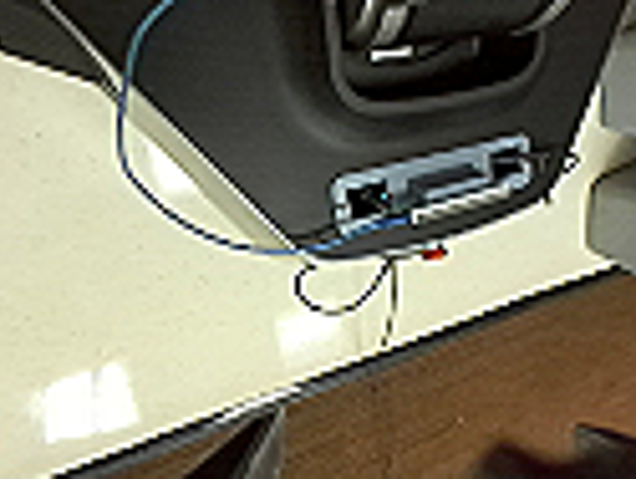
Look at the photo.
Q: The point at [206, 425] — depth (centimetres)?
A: Depth: 83.2 cm.
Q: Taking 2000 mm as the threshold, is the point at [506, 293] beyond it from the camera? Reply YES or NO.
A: NO
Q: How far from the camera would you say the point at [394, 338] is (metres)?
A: Depth: 0.941 m.
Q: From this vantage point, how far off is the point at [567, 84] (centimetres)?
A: 46.2 cm, roughly.
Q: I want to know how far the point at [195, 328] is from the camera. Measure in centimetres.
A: Estimated at 76.9 cm.
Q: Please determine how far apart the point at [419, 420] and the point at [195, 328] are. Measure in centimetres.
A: Best guess: 59.0 cm.
